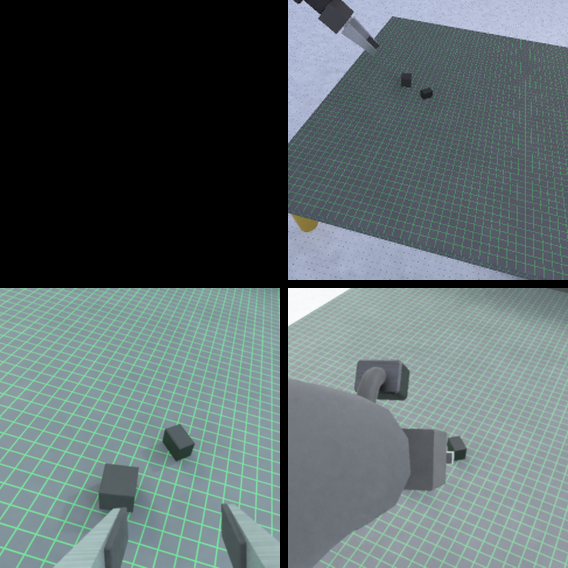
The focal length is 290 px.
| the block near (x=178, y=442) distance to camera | 280 millimetres |
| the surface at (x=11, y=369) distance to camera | 364 millimetres |
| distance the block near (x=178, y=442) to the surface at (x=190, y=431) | 47 millimetres |
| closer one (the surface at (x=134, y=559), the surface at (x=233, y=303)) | the surface at (x=134, y=559) |
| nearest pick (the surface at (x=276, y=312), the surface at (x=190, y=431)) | the surface at (x=190, y=431) |
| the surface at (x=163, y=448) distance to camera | 302 millimetres |
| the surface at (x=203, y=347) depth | 437 millimetres |
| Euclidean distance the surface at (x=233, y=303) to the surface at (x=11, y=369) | 421 millimetres |
